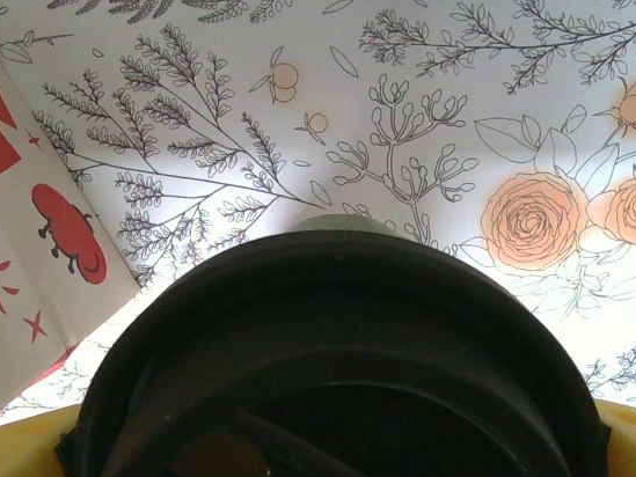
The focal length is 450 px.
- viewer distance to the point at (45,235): 13.9 centimetres
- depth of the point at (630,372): 18.1 centimetres
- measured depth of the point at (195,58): 16.5 centimetres
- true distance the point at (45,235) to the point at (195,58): 8.0 centimetres
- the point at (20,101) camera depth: 16.6 centimetres
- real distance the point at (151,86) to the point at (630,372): 22.1 centimetres
